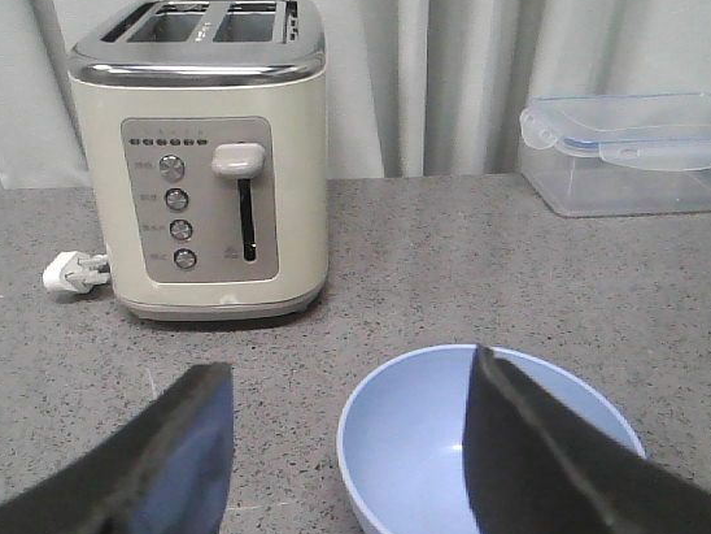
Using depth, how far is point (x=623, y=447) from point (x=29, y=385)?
393 millimetres
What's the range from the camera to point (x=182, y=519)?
87 millimetres
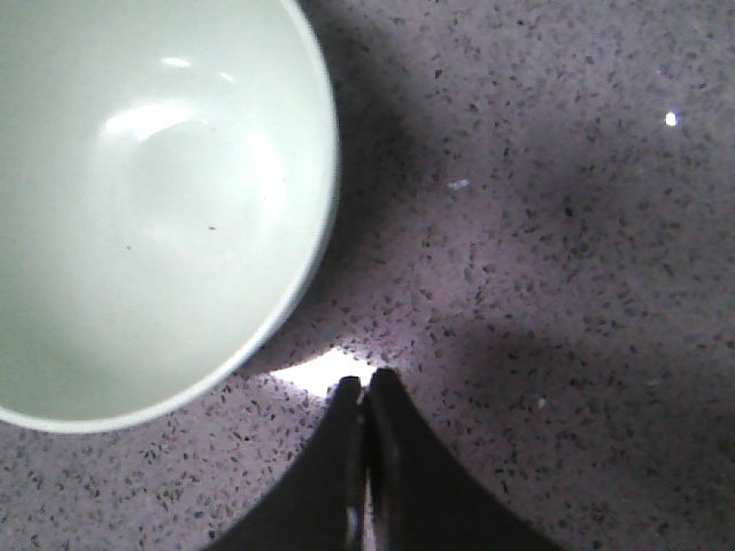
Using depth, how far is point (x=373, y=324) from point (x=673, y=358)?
88 millimetres
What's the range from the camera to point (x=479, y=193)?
179 millimetres
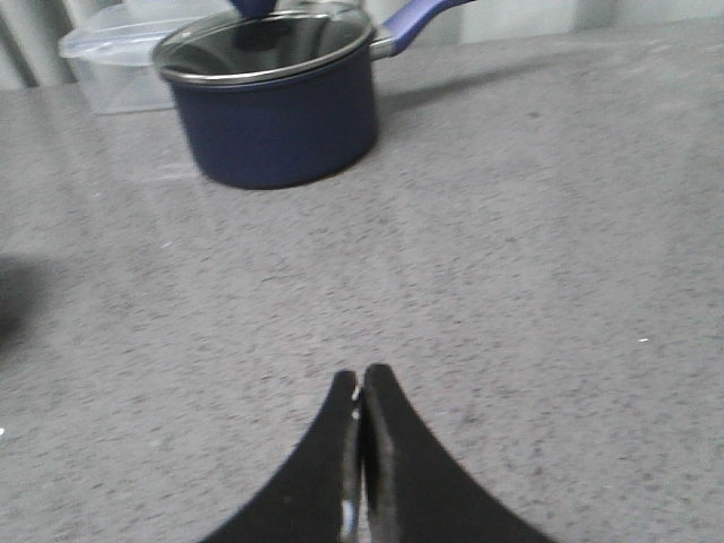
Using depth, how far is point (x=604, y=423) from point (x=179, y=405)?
197 millimetres
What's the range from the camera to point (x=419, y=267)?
336 millimetres
